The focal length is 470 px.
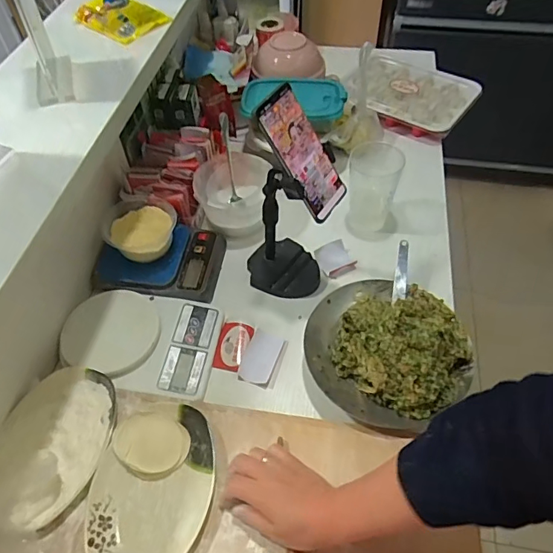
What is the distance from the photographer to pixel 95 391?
622mm

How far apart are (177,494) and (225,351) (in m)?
0.205

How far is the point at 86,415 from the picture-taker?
601 mm

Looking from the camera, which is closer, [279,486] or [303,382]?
[279,486]

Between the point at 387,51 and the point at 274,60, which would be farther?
the point at 387,51

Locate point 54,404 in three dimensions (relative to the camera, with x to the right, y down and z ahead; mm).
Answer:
(-290, 168, 604)

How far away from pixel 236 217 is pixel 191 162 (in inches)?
5.54

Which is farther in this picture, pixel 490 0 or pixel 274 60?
pixel 490 0

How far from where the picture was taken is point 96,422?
59.5cm

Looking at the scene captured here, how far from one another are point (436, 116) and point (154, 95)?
0.582 meters

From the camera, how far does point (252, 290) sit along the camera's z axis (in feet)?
2.502

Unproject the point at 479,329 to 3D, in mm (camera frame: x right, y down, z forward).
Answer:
(718, 190, 1668)

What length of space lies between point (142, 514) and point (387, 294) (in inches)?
17.38

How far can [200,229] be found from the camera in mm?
814

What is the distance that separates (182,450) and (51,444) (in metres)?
0.165

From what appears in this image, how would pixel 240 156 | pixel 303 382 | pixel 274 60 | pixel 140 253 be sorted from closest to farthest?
pixel 303 382, pixel 140 253, pixel 240 156, pixel 274 60

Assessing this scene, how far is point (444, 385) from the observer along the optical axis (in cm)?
58.0

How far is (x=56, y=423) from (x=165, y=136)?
55.8 centimetres

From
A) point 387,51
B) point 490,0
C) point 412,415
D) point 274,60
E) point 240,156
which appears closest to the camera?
point 412,415

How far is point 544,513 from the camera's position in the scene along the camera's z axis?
1.180ft

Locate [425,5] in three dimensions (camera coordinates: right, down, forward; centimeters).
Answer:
(49.5, -89.7, 156.9)

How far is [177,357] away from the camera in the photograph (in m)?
0.669

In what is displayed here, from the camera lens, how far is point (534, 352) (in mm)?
1642
